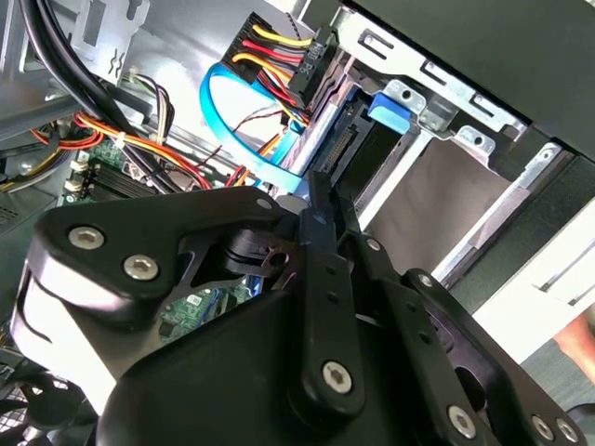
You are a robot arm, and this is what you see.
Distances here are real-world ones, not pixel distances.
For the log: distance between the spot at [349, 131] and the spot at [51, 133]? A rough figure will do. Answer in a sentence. The distance separating the spot at [349, 131] and the spot at [51, 133] is roughly 0.22 m.
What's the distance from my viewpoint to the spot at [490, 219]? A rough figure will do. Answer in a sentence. From where the picture was taken, the spot at [490, 219] is about 0.15 m away.
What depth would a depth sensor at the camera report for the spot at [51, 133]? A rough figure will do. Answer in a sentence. The spot at [51, 133] sits 0.26 m from the camera.
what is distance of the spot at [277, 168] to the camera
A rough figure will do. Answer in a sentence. By my estimate, the spot at [277, 168] is 0.16 m from the camera.
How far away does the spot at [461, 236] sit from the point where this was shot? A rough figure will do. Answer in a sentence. The z-distance from the camera to the spot at [461, 236] is 0.17 m.
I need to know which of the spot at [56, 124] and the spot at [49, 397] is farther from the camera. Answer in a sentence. In terms of distance to the camera, between the spot at [56, 124] and the spot at [49, 397] the larger belongs to the spot at [49, 397].
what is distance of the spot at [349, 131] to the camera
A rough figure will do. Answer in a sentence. The scene depth at the spot at [349, 131] is 0.16 m.
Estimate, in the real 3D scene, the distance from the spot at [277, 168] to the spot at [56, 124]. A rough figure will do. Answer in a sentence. The spot at [277, 168] and the spot at [56, 124] are 0.20 m apart.
